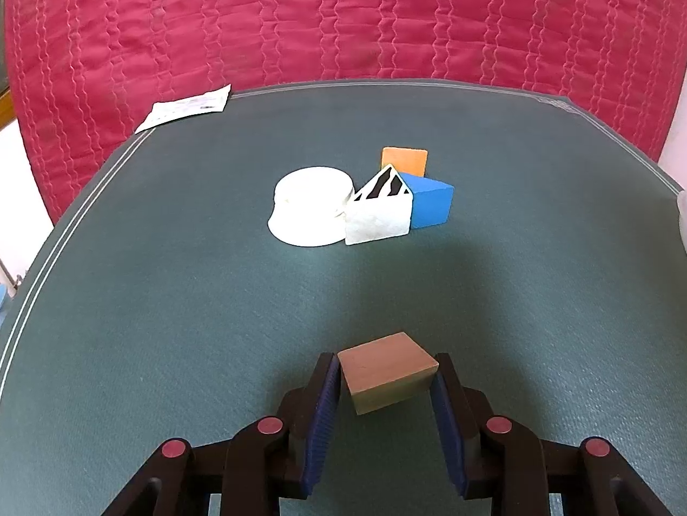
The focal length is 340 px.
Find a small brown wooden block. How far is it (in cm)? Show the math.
Position in the image: (384, 372)
Opposite edges: (347, 384), (429, 355)
Size in the image = √((429 - 347)² + (384 - 355)²) = 87 px
Real size ≈ 3.0 cm
Depth = focal length · real size / size in the image = 340 · 3.0 / 87 = 11.7 cm
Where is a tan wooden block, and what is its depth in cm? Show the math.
Position in the image: (411, 162)
Opposite edges: (381, 156), (425, 163)
Size in the image = √((425 - 381)² + (163 - 156)²) = 45 px
Real size ≈ 3.0 cm
Depth = focal length · real size / size in the image = 340 · 3.0 / 45 = 22.7 cm
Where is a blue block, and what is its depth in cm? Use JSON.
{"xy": [432, 196], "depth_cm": 19.8}
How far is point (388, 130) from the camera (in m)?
0.330
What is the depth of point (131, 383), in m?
0.127
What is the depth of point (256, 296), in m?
0.171
